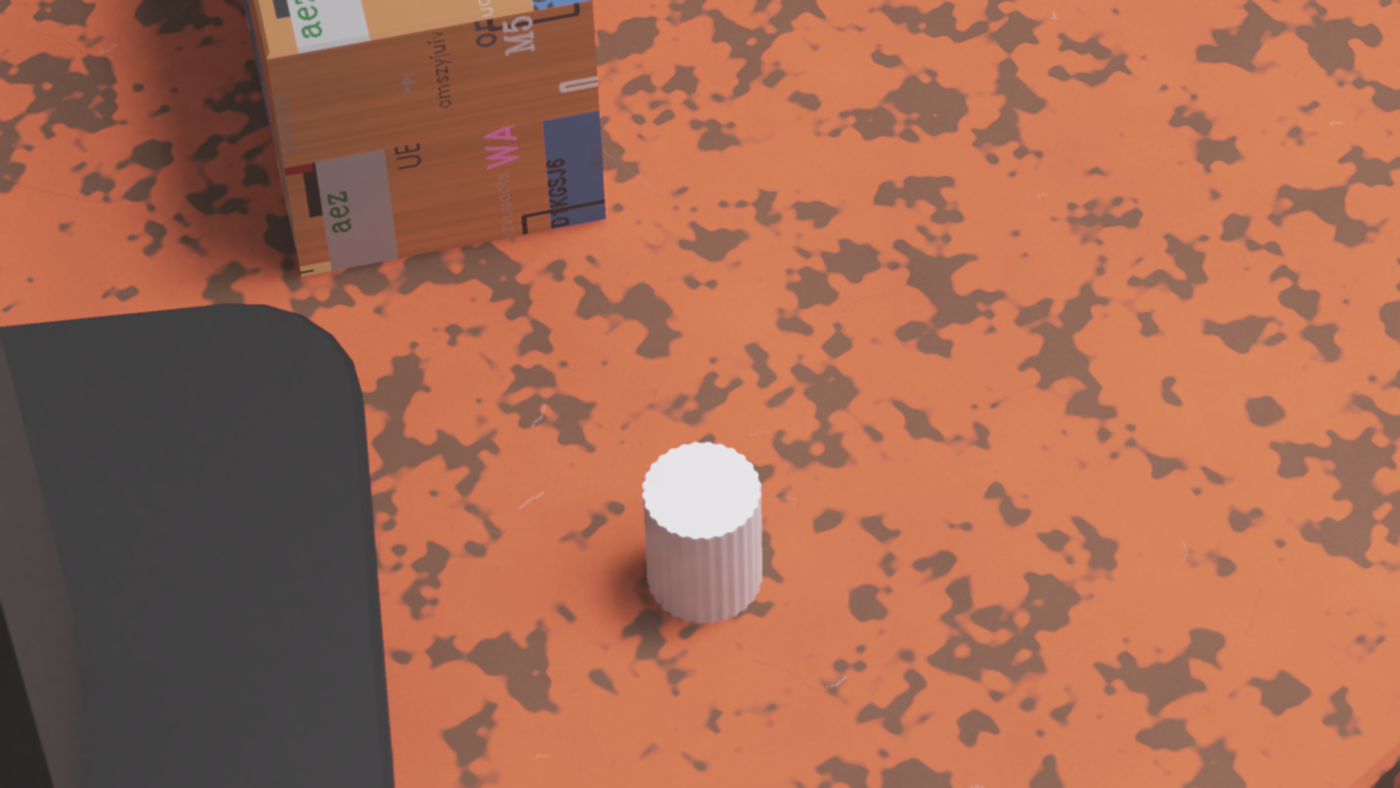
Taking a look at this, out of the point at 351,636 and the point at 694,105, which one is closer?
the point at 351,636

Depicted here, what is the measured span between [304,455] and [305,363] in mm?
22

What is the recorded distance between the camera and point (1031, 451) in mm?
780

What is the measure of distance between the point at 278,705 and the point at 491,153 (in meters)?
0.123

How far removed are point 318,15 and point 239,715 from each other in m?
0.133

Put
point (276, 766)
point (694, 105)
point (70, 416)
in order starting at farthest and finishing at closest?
1. point (694, 105)
2. point (70, 416)
3. point (276, 766)

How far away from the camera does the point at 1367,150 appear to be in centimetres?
82.3

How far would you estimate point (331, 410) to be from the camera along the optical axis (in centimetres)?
77.7

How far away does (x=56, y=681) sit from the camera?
2.274 feet

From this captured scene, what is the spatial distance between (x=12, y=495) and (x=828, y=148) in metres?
0.228

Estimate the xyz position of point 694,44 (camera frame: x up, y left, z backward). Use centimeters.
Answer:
(7.3, 0.1, -84.4)

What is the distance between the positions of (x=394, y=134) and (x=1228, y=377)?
169 millimetres

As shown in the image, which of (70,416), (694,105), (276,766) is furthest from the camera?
(694,105)

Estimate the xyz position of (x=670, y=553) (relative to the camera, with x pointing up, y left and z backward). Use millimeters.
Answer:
(-29, 5, -742)

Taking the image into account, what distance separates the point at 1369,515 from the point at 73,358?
252mm

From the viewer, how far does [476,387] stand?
792 millimetres

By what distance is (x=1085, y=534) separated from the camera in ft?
2.520

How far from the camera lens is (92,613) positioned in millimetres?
750

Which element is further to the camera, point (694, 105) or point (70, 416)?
point (694, 105)

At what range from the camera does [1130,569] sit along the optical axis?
2.504 feet

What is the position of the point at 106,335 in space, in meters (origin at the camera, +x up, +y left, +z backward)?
(0.011, 0.116, -0.789)

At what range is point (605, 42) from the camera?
0.845 meters
